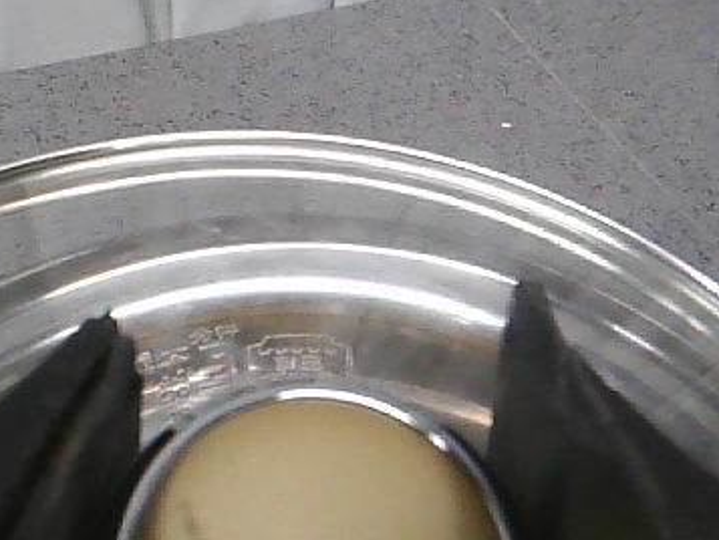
Distance of pixel (681, 236) from the lens, in inches? Digits only.
Answer:
17.3
How much is the distance from pixel (234, 482) to pixel (679, 422), in inches? Digits only.
Answer:
4.5
So how far away from us is pixel (679, 422) in this picture, in inches? Digits only.
Answer:
7.6
Work out how far pixel (111, 490) is from the camera's viewpoint. Answer in inches. Digits only.
Answer:
4.4
Estimate depth: pixel (256, 85). Answer in inches. Digits only.
Answer:
19.5
Which is further off, pixel (484, 271) or pixel (641, 496)?
Answer:
pixel (484, 271)
